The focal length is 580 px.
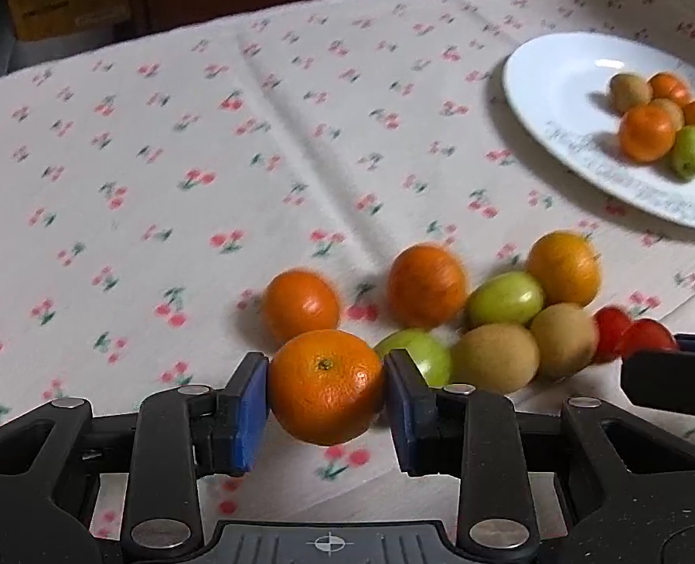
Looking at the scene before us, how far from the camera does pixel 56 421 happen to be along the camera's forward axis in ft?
0.299

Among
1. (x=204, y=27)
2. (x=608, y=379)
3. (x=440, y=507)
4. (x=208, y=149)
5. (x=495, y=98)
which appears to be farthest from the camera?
(x=204, y=27)

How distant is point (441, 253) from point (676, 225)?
0.153m

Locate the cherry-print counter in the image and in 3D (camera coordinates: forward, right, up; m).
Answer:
(144,188), at (0.267, -0.099, 0.045)

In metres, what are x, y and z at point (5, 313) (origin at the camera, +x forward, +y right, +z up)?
(0.214, -0.144, -0.016)

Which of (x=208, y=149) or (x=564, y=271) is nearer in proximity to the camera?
(x=564, y=271)

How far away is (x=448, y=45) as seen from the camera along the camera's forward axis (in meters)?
0.371

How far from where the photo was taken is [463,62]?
357 mm

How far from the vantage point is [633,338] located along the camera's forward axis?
0.629 ft

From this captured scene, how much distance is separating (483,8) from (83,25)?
0.400 m

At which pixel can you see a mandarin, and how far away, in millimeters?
[326, 386], 138 millimeters

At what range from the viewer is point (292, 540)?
63mm

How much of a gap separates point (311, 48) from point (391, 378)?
281 millimetres

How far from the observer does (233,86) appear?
0.322 metres

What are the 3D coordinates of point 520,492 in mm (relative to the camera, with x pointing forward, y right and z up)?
(72, 23, -29)

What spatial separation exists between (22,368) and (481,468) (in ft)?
0.620

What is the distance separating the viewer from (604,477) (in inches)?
2.78

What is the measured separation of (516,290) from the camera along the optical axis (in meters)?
0.217
